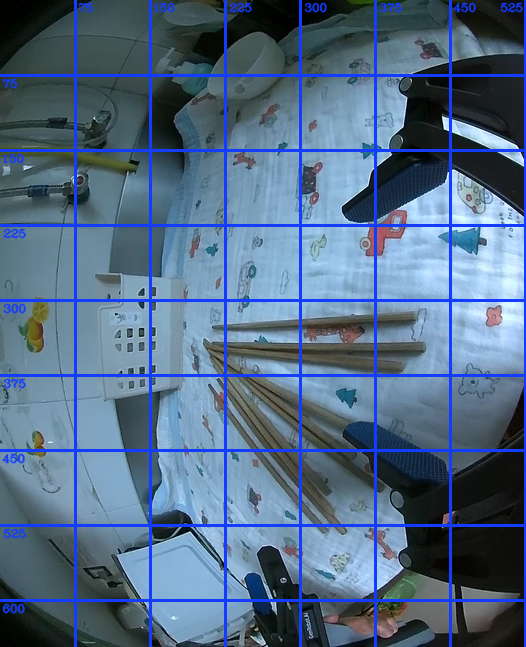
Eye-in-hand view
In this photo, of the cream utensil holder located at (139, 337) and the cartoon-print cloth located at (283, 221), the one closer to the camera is the cartoon-print cloth.
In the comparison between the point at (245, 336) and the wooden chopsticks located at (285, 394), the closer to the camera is the wooden chopsticks located at (285, 394).
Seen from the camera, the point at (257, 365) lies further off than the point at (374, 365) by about 0.088 m.
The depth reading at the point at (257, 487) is 0.269 m.
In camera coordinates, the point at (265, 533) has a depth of 0.264 m.
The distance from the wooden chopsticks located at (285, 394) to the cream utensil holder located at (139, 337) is 0.244 m.
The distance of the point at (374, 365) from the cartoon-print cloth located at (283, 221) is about 0.153 m.
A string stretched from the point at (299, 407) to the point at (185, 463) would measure 0.359 m.
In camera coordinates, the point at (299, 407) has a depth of 0.217 m.
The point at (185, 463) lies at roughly 0.427 m from the camera.
